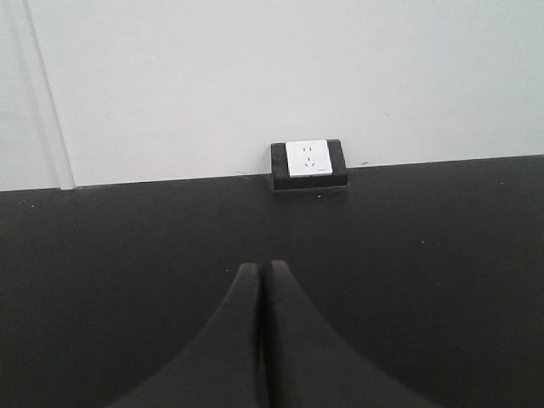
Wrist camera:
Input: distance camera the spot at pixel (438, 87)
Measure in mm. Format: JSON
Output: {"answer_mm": 830}
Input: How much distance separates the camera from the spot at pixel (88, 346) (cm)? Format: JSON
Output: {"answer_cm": 46.8}
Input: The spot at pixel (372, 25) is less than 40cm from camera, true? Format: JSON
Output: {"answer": false}
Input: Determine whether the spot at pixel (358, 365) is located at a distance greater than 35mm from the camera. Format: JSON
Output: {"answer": true}
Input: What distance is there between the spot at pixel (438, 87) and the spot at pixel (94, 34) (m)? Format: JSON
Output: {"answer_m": 0.661}
